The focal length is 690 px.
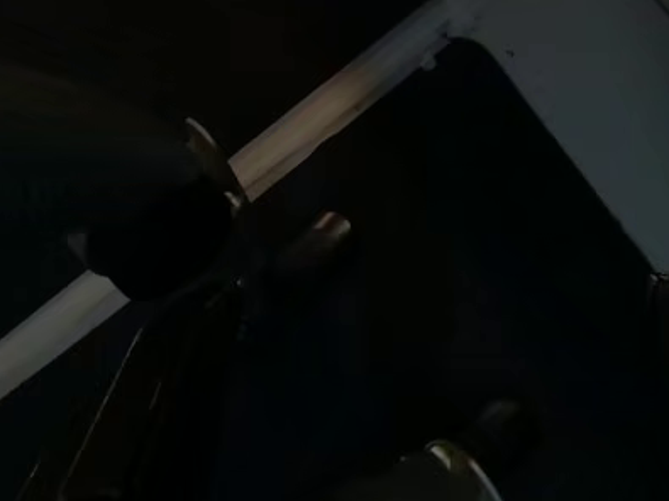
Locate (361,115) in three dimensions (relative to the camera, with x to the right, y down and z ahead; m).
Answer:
(0.029, -0.144, 0.723)

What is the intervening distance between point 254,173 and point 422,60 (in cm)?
21.6

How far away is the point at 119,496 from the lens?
68mm

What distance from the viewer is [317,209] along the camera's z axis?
722mm

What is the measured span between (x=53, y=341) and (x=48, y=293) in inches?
2.02

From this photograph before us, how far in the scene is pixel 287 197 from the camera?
28.81 inches

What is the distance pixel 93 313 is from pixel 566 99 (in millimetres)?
545

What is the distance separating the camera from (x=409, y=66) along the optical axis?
71.5cm

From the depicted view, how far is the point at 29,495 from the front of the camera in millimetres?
71

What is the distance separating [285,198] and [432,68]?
0.686ft

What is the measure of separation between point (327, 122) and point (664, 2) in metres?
0.389

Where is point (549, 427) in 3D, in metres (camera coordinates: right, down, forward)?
(0.201, 0.164, 0.637)

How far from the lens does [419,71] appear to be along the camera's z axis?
71.4 centimetres

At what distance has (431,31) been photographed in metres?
0.715

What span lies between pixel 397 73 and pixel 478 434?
371mm

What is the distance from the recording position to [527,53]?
2.293 ft

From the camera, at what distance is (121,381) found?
0.270 ft

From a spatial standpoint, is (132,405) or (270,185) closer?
(132,405)

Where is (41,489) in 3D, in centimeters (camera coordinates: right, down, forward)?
(-2.8, 2.3, 7.1)
